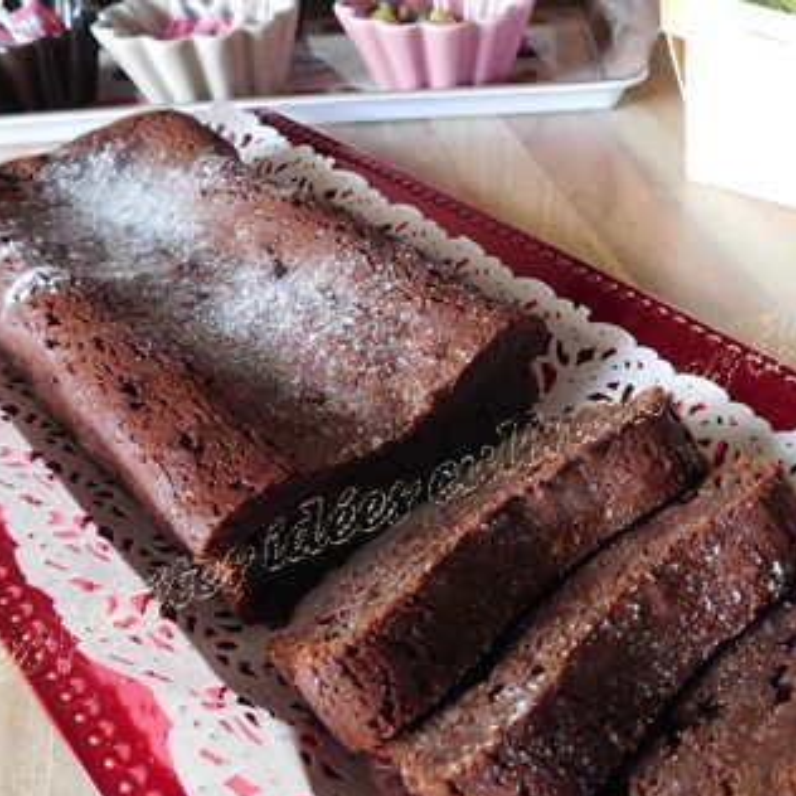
### closer to camera: the chocolate loaf cake at pixel [227, 338] or the chocolate cake end slice at pixel [477, 565]?
A) the chocolate loaf cake B) the chocolate cake end slice
B)

### Longest visible extent of the chocolate cake end slice at pixel [477, 565]?
A) 92.9 centimeters B) 9.5 centimeters C) 43.4 centimeters D) 20.3 centimeters
B)

